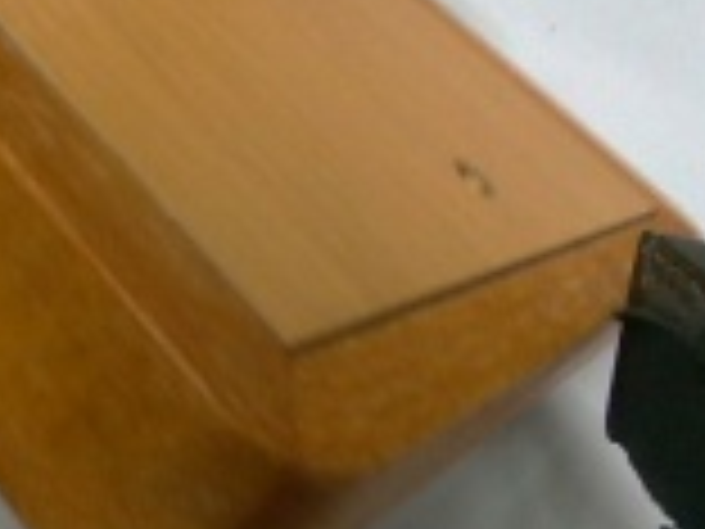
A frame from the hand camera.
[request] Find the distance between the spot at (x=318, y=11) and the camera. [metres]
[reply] 0.133 metres
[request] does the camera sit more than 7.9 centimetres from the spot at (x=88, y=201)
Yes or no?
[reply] no
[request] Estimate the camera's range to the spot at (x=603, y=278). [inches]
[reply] 4.6 inches
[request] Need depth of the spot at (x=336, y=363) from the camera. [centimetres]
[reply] 6.6 centimetres
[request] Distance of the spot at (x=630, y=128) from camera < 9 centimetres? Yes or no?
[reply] no
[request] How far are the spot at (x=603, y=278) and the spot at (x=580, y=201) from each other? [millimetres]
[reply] 23 millimetres
